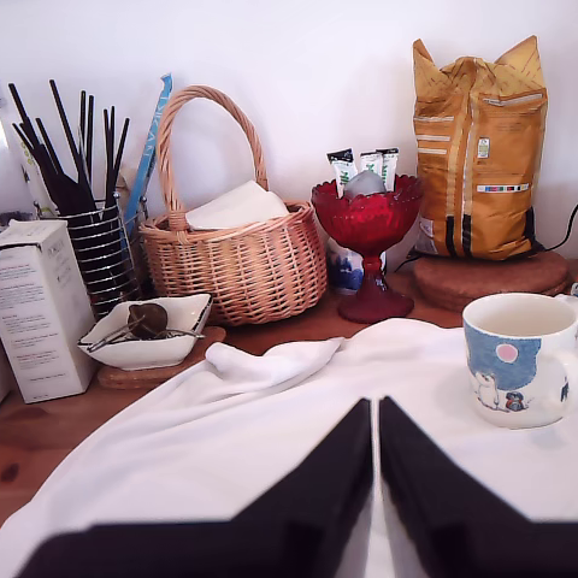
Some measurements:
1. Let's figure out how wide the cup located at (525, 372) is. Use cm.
approx. 7.1 cm
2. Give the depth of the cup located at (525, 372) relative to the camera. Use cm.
approx. 37.5 cm
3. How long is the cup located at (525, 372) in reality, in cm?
approx. 10.7 cm
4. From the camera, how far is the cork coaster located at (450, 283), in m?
approx. 0.623 m
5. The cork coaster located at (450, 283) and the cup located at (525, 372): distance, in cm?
approx. 25.6 cm
